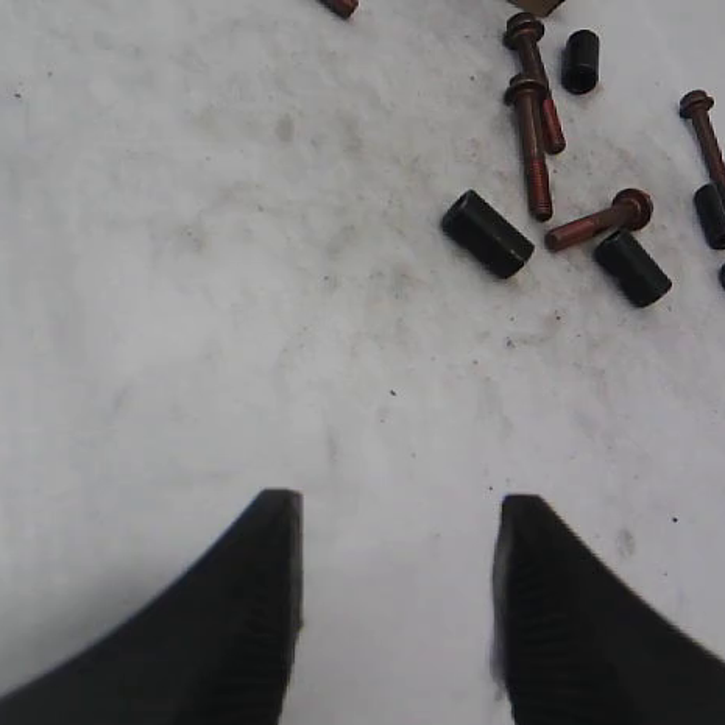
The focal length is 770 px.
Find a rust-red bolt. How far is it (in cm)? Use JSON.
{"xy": [526, 92], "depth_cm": 21.6}
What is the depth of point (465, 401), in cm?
18.6
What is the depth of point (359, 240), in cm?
17.8
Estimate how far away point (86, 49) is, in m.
0.149
